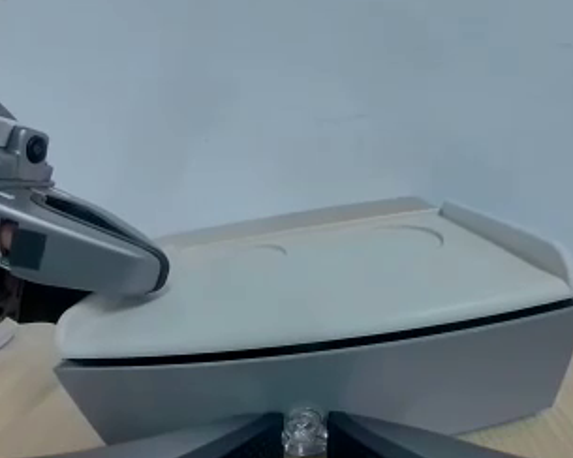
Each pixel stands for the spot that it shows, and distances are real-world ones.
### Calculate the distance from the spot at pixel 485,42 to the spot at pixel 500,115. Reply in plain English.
Just about 207mm.

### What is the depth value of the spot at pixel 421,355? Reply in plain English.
About 103mm from the camera.

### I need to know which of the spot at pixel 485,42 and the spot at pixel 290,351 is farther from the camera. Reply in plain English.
The spot at pixel 485,42 lies farther out.

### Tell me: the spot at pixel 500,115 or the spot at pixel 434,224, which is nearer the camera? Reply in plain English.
The spot at pixel 434,224 is nearer.

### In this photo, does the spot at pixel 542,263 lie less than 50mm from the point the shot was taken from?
no

